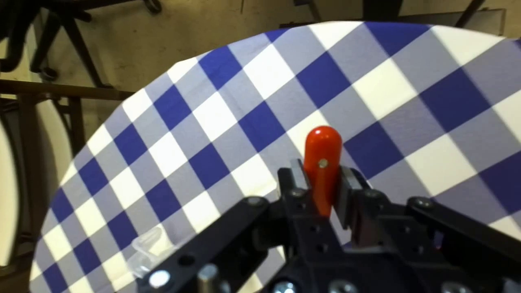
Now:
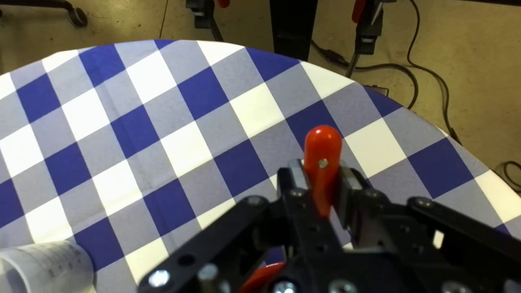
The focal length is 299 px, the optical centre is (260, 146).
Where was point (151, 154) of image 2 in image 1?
[280, 146]
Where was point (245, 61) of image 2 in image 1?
[364, 38]
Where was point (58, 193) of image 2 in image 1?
[205, 188]
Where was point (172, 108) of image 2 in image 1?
[294, 99]
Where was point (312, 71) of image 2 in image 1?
[446, 35]
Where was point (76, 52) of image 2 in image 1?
[195, 59]
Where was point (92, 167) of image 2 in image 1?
[229, 163]
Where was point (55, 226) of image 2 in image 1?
[208, 215]
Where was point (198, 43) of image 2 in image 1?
[310, 28]
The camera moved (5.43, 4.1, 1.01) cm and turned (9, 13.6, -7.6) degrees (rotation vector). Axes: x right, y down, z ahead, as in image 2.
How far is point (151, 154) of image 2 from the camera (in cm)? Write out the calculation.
Same point in image 1: (280, 146)
Lens distortion: small
Corrected for the turn = (280, 146) rotated by (-9, -13.6, 7.6) degrees = (205, 192)
Parallax in x = 205 - 151 = 54 px
Pixels from centre = 205 - 260 = -55 px
Depth = (focal length * move right - pixels from centre * move ahead) / parallax = (299 * 5.43 - (-55) * 1.01) / 54 = (1623.57 - (-55.55)) / 54 = 1679.12 / 54 = 31.1 cm
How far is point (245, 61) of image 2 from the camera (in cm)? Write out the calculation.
Same point in image 1: (364, 38)
Lens distortion: small
Corrected for the turn = (364, 38) rotated by (-9, -13.6, 7.6) degrees = (296, 102)
Parallax in x = 296 - 245 = 51 px
Pixels from centre = 296 - 260 = 36 px
Depth = (focal length * move right - pixels from centre * move ahead) / parallax = (299 * 5.43 - 36 * 1.01) / 51 = (1623.57 - 36.36) / 51 = 1587.21 / 51 = 31.1 cm
